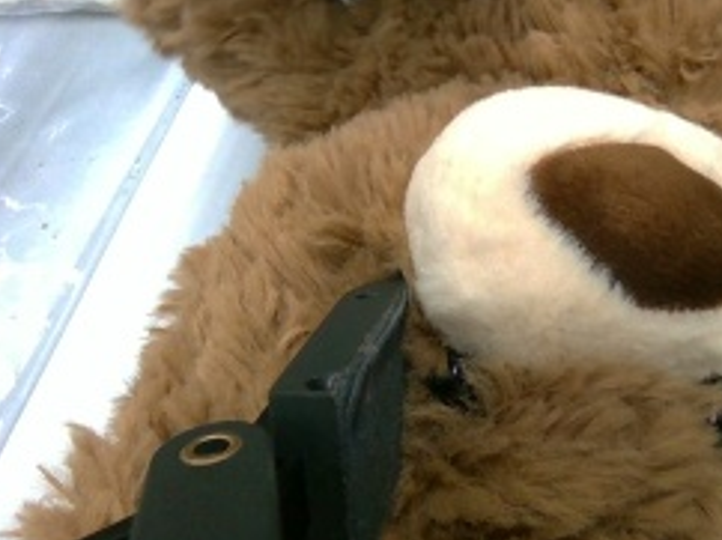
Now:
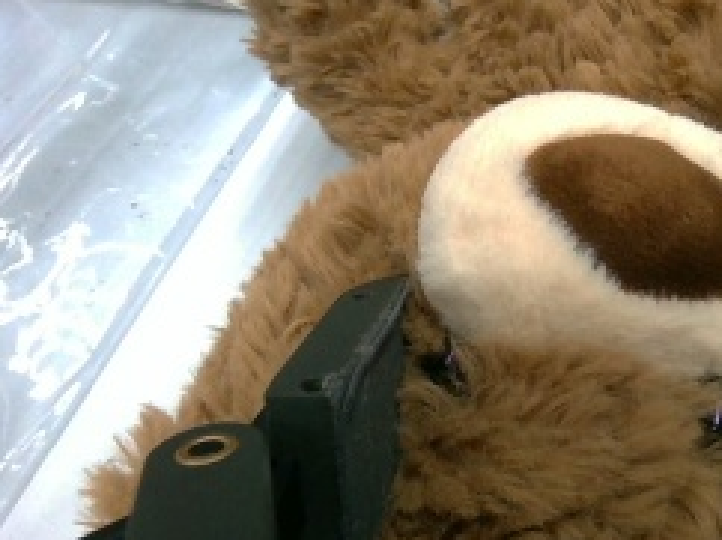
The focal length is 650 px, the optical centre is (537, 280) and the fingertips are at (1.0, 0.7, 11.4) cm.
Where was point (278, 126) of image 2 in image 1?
[185, 125]
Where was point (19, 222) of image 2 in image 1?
out of view
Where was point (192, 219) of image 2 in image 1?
[105, 233]
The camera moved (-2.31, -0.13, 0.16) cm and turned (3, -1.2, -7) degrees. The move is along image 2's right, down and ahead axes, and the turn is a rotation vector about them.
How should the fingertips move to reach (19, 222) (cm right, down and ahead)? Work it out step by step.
In image 1: out of view, so can't triangulate
Depth ≈ 24.9 cm
Right of the camera ≈ -20.1 cm
Down from the camera ≈ -2.3 cm
Offset = (right, down, depth) - fingertips = (-20.1, -2.3, 24.9) - (1.0, 0.7, 11.4) = (-21.1, -3.0, 13.5) cm
Between the fingers? no
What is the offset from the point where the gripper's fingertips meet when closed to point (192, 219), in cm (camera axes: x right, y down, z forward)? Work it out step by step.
In image 1: (105, 233)
Lens distortion: small
With the camera's turn undone = (105, 233) rotated by (-3, 1.2, 7) degrees = (133, 217)
Parallax in x = 133 - 192 = -59 px
Pixels from centre = 133 - 537 = -404 px
Depth = (focal length · move right - pixels from centre · move ahead) / parallax = (650 · (-2.31) - (-404) · 0.16) / (-59) = (-1501.5 - (-64.64)) / (-59) = -1436.86 / (-59) = 24.4 cm
Right of the camera = (x - centre x) · depth / focal length = (192 - 537) · 24.4 / 650 = -13.0 cm
Down from the camera = (y - centre y) · depth / focal length = (219 - 280) · 24.4 / 650 = -2.3 cm
Offset = (right, down, depth) - fingertips = (-13.0, -2.3, 24.4) - (1.0, 0.7, 11.4) = (-14.0, -3.0, 13.0) cm
Between the fingers? no
